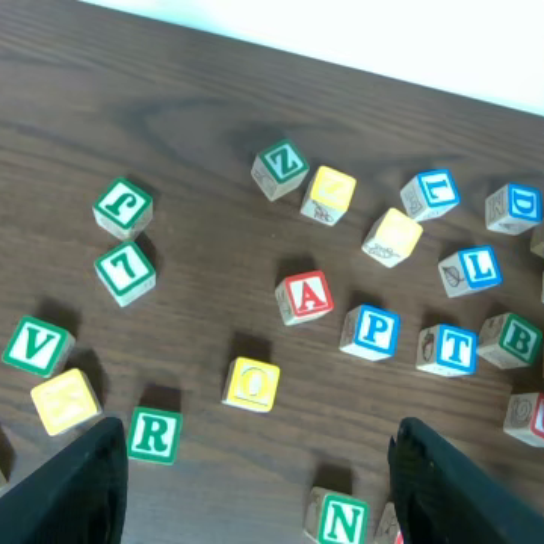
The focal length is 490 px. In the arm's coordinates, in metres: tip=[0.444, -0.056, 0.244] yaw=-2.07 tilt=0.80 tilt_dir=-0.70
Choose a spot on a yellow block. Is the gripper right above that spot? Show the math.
Yellow block: at (65, 401)
Where the gripper would land: (178, 437)
Error right in the image ≈ -0.068 m
Error up in the image ≈ 0.020 m
Image right, in the arm's axes = (cos(yaw), sin(yaw)) = (cos(-2.07), sin(-2.07)) = (-0.479, -0.878)
Image up, in the arm's axes = (-sin(yaw), cos(yaw)) = (0.878, -0.479)
Move = error right × image right + error up × image up = -0.068 × (-0.479, -0.878) + 0.020 × (0.878, -0.479) = (0.050, 0.050) m
Target = tip + move = (0.444, -0.056) + (0.050, 0.050) = (0.494, -0.006) m
Length of the move = √(0.050² + 0.050²) = 0.071 m
Lined up (within 0.02 m)? 0.071 ≥ 0.02, so no
